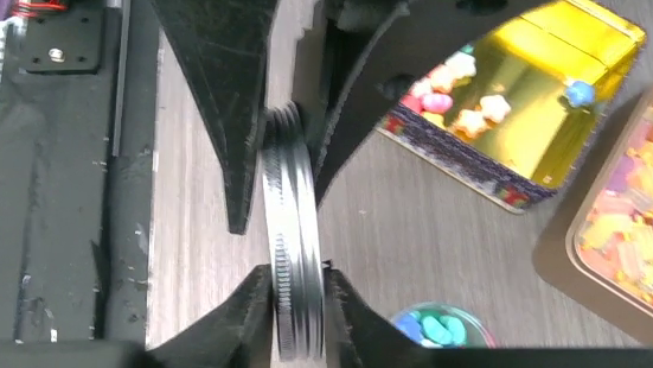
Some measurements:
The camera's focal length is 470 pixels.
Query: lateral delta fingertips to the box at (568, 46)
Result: Maybe 22.7 centimeters to the right.
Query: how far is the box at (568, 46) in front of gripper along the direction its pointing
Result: Roughly 29.3 centimeters.
